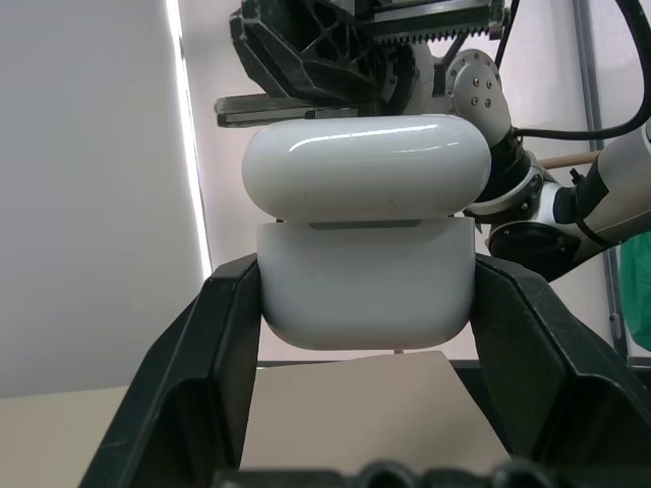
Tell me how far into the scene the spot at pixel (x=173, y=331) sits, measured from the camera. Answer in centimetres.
It's about 6.8 centimetres away.
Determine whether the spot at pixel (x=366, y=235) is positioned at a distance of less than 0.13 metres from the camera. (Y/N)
Y
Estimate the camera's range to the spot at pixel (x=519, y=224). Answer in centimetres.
Around 31.7 centimetres.
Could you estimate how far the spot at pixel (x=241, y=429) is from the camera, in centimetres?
The spot at pixel (x=241, y=429) sits about 7.4 centimetres away.
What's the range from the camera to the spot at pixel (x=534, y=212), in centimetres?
Its depth is about 31.1 centimetres.
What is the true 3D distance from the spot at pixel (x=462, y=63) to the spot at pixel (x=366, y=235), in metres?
Best guess: 0.192 metres.
